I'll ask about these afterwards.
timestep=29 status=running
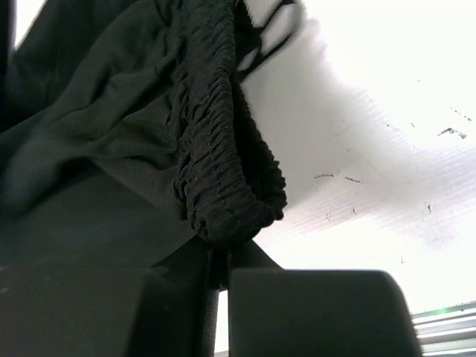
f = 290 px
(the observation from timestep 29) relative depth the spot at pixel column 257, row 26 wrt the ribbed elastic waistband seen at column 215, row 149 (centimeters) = 9.2
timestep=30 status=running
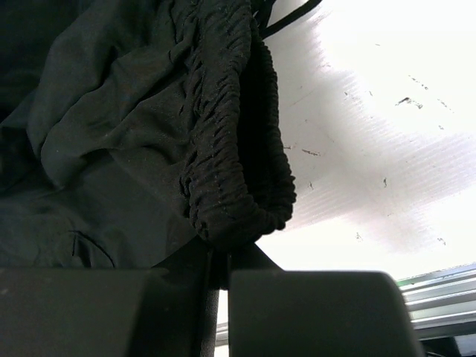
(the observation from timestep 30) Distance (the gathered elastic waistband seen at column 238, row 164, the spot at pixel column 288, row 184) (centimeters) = 2.8
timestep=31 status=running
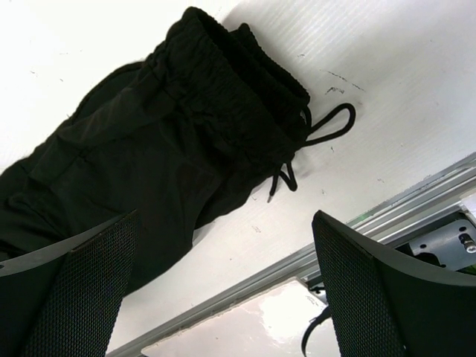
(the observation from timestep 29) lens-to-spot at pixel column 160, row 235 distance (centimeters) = 25.4
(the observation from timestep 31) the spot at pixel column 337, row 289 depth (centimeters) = 11.4
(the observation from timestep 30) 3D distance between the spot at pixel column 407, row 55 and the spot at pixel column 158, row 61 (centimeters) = 15.3
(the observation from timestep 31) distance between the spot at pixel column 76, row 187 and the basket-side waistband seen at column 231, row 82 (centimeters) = 22.0
